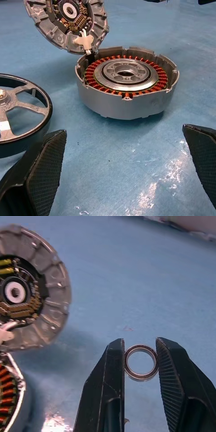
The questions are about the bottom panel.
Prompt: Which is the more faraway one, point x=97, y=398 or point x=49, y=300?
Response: point x=49, y=300

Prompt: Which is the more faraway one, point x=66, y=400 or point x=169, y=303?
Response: point x=169, y=303

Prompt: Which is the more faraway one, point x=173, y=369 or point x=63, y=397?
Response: point x=63, y=397

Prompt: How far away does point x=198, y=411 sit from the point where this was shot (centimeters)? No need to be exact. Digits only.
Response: 6

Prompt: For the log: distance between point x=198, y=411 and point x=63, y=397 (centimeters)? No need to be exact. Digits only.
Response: 14

